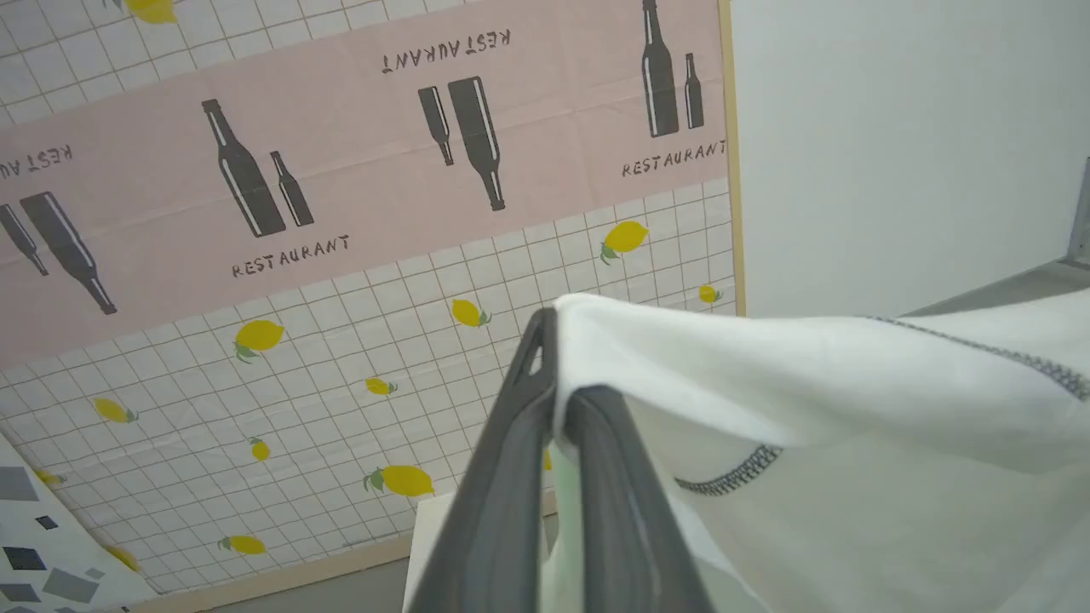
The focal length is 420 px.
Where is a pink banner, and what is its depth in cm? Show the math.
Pixel: (479, 120)
Edge pixels: (319, 41), (378, 263)
Apparent size = √((378 − 319)² + (263 − 41)²) = 230 px
Real size ≈ 29.9 cm
Depth = focal length × real size ÷ apparent size = 420 × 29.9 ÷ 230 = 54.6 cm
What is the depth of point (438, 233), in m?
0.63
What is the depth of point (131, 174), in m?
0.53
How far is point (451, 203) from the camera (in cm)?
61.9
